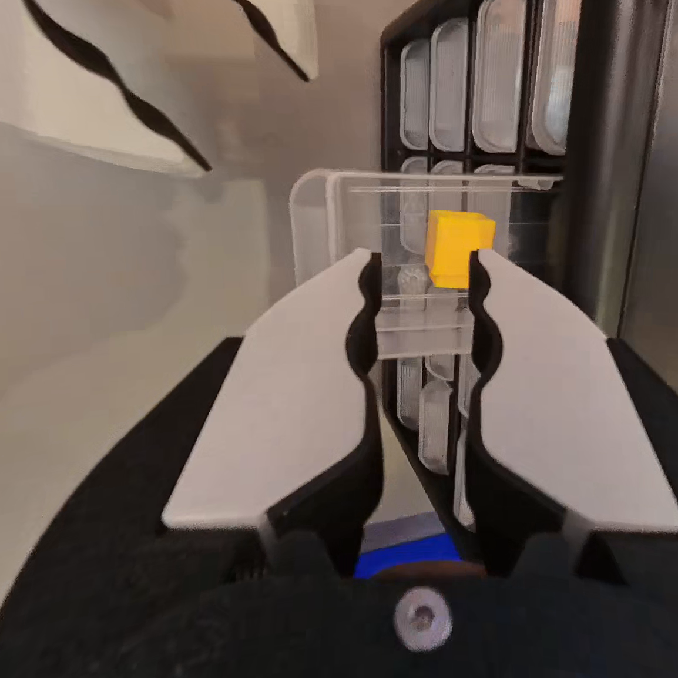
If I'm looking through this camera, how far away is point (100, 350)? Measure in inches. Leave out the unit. 12.7
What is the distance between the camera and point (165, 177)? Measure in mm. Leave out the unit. 289
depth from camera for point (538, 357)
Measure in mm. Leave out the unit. 84
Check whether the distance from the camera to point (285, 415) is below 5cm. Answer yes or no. no
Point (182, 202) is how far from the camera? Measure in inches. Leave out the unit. 11.6
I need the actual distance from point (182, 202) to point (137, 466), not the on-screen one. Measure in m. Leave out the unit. 0.247
